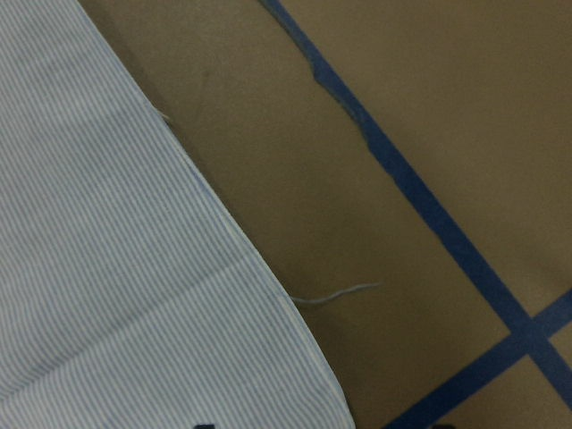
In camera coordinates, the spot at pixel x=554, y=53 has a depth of 182 millimeters.
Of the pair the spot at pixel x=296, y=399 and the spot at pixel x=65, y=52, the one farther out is the spot at pixel x=65, y=52.
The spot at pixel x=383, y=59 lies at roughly 189 millimeters from the camera.
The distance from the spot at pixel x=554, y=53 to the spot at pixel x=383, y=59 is 75 millimeters.
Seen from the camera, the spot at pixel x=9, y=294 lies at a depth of 187 millimeters.
